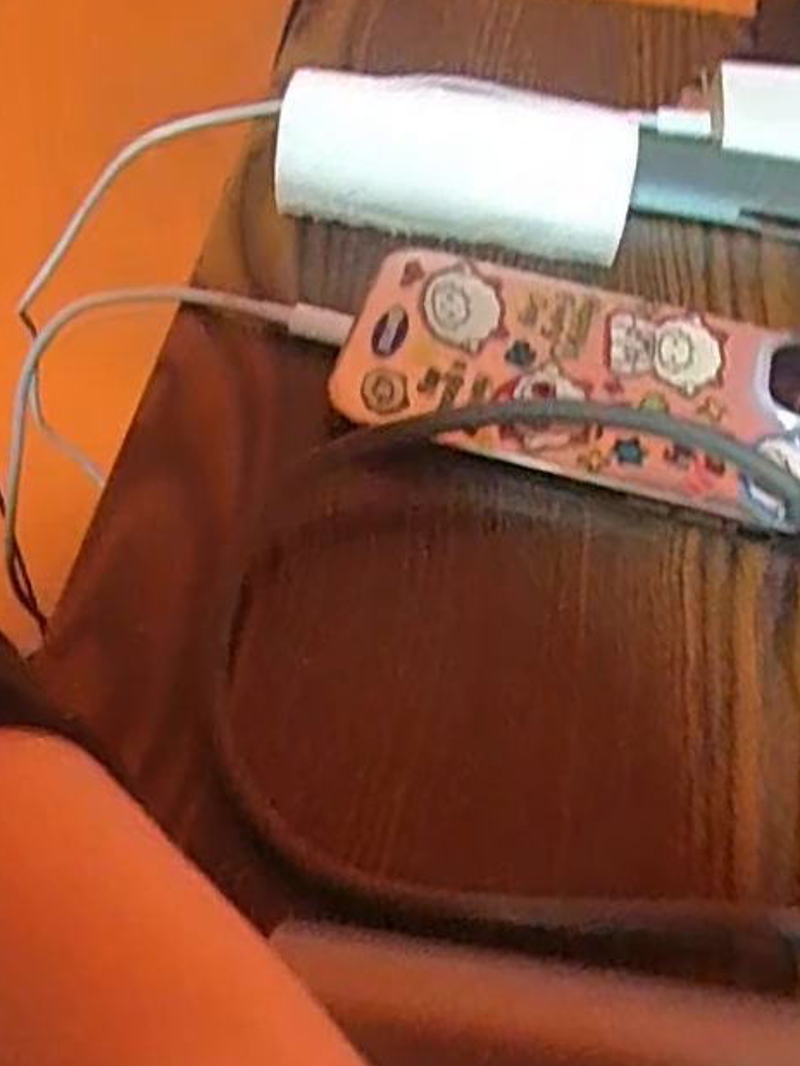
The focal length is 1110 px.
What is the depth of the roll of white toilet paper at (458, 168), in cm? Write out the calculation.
Endpoints: (276, 127), (633, 188)
True span: about 10.0 cm
Span in pixels = sqrt((633 - 276)^2 + (188 - 127)^2) = 362 px
Depth = focal length * true span / span in pixels = 1110 * 10.0 / 362 = 30.7 cm
